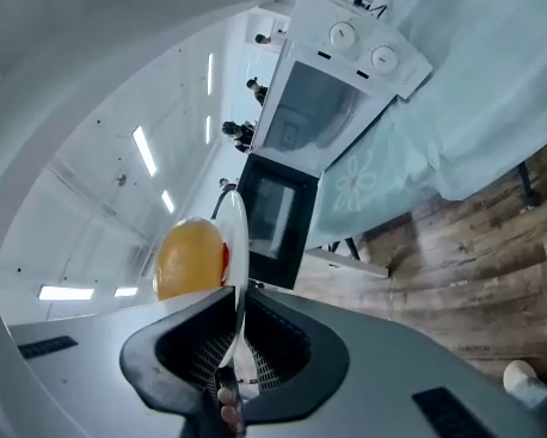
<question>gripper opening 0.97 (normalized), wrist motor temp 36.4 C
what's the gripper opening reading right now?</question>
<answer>The gripper opening reads 0.97 (normalized).</answer>
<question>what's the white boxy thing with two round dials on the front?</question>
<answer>a microwave</answer>
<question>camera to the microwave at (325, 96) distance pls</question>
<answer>33.7 centimetres</answer>
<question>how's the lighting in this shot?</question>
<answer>It's brightly lit, with several white ceiling lights on.</answer>
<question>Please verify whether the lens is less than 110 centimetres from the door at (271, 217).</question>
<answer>Yep</answer>
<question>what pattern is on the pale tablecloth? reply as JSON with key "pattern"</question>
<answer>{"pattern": "flower"}</answer>
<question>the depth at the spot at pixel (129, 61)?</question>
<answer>78.5 centimetres</answer>
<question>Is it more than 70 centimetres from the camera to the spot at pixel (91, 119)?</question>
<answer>Yep</answer>
